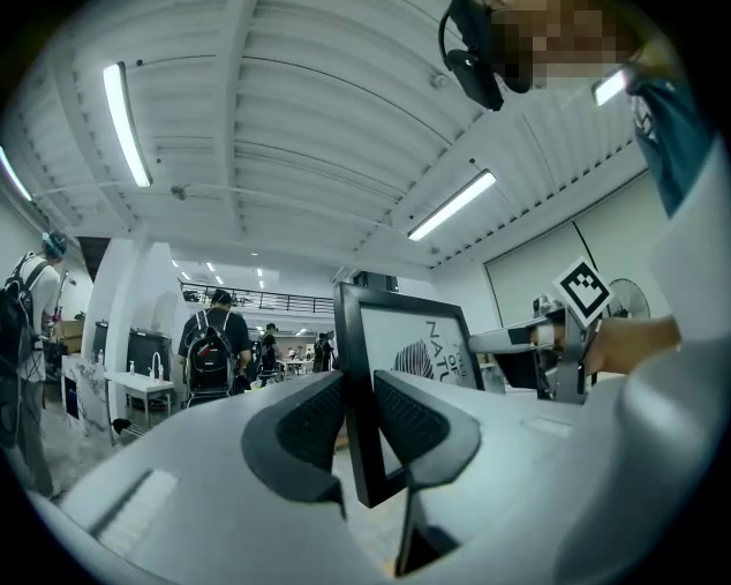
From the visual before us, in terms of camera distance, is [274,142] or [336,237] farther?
[336,237]

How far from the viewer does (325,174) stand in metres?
1.554

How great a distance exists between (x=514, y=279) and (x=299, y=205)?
3.590 metres

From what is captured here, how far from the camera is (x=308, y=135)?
1.142m

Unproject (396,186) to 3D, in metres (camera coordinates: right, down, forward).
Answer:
(0.346, -1.196, 1.758)

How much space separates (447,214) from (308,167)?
5.074 ft

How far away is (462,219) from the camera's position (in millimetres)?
2356

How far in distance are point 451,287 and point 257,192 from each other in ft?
12.097

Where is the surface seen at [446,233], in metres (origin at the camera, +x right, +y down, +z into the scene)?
(1.364, -0.986, 2.674)

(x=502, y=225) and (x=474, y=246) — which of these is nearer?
(x=502, y=225)

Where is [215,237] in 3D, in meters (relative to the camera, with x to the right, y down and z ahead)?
(-2.140, -0.786, 1.940)

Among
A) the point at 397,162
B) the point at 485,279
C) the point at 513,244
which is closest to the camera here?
the point at 397,162

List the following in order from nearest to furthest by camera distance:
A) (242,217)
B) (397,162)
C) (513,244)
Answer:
1. (397,162)
2. (242,217)
3. (513,244)

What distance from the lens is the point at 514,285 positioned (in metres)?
2.537

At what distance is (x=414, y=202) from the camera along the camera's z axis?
6.100 ft

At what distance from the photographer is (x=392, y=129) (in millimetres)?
1154

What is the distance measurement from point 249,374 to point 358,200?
278.9 centimetres

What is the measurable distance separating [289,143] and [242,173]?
0.622 m

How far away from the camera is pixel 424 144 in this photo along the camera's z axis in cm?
128.7

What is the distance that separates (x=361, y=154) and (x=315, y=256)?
1.653 meters

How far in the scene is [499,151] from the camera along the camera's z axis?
125.1cm

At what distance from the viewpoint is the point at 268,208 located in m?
1.880

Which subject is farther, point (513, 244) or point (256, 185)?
point (513, 244)
